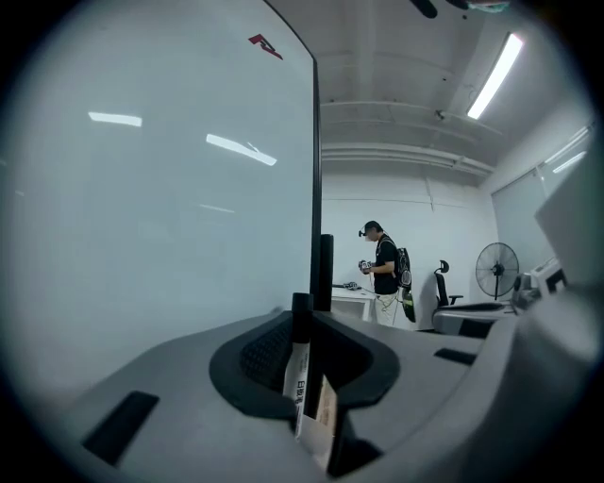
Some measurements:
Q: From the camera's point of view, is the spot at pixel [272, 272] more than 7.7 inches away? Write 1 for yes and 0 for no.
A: 0
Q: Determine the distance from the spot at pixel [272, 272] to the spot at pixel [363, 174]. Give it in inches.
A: 111 inches
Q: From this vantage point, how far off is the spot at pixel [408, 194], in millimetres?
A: 2094 millimetres
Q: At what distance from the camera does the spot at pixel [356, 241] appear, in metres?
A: 2.25 metres
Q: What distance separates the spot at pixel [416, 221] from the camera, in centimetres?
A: 202 centimetres
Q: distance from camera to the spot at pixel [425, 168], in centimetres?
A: 203 centimetres
